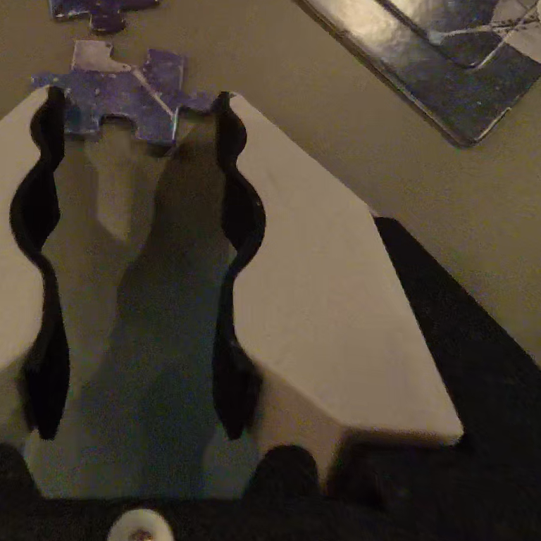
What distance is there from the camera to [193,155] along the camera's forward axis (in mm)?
149

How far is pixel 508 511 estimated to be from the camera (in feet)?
0.23

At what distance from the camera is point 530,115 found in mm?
168

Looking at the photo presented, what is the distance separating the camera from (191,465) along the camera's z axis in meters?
0.15

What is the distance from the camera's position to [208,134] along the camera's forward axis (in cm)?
14.9

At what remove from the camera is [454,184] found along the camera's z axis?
16.4 cm

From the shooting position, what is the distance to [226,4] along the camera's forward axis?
0.492 ft

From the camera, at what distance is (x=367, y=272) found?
90 millimetres
